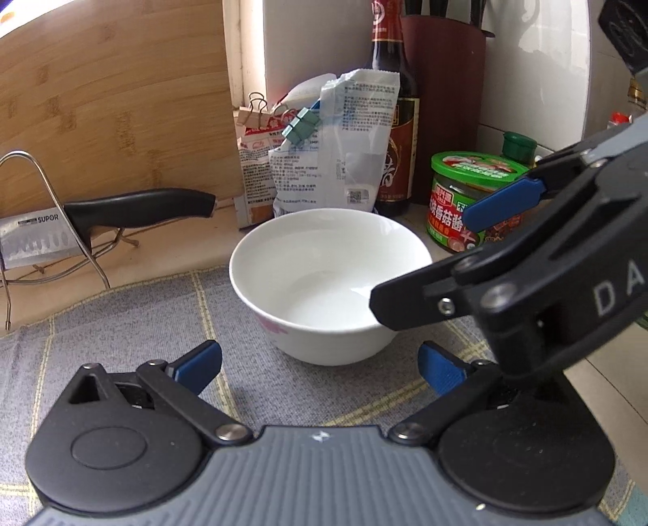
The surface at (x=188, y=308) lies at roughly 20.8 centimeters from the camera.
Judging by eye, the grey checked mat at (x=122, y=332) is 18.6 centimeters from the camera.
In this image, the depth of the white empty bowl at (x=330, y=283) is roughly 21.0 centimeters.
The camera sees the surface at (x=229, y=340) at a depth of 18.5 centimeters.
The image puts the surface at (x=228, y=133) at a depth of 23.1 centimeters.
